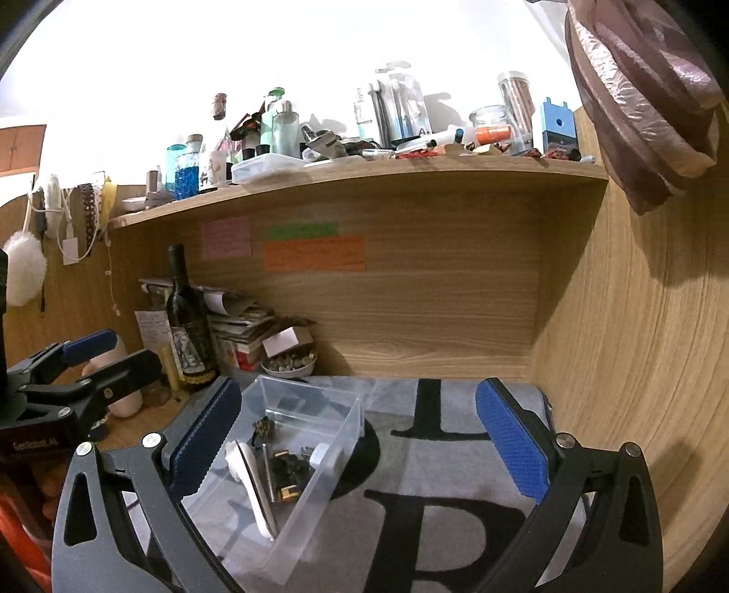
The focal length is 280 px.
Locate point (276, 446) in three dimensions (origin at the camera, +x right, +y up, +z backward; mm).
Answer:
(-112, -200, -344)

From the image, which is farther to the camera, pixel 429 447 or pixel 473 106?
pixel 473 106

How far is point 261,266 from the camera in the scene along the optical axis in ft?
1.795

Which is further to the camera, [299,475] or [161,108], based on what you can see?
[161,108]

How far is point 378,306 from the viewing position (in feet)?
1.678

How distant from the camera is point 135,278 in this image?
0.456 metres

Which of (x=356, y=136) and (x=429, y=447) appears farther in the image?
(x=356, y=136)

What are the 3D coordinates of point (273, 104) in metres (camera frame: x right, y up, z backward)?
(-0.146, 0.345, -0.385)

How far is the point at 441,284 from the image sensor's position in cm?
47.2

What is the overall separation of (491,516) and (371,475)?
0.506ft

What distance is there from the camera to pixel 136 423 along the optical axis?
36.3 cm

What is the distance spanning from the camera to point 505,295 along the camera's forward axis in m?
0.444

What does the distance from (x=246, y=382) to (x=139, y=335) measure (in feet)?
0.895

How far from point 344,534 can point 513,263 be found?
46.2cm

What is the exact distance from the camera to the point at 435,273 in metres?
0.469

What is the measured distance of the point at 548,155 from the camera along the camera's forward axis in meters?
0.199

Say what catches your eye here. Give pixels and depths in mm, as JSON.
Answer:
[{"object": "bin", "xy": [346, 420], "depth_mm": 304}, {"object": "wine bottle", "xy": [187, 329], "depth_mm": 401}, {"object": "grey lettered mat", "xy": [456, 461], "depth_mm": 301}]

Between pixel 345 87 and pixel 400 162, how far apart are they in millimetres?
339
